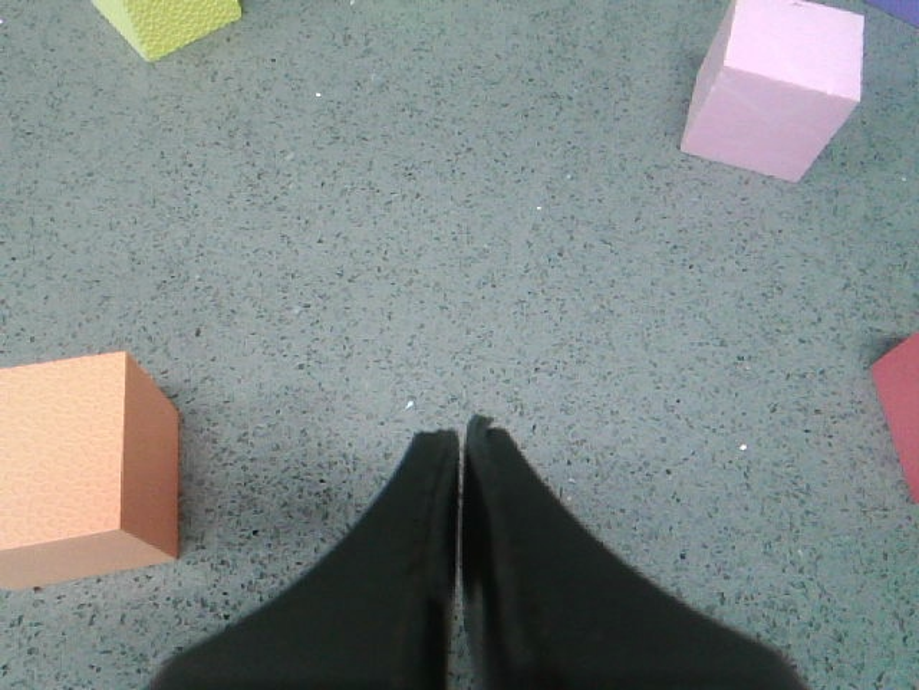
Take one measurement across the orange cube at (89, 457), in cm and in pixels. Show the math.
True size ~ 8.0 cm
Opposite edges: (89, 357), (89, 575)
Size in pixels = 575 - 357 = 218 px
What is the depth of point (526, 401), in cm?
30.4
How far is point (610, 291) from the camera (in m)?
0.333
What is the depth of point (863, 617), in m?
0.270
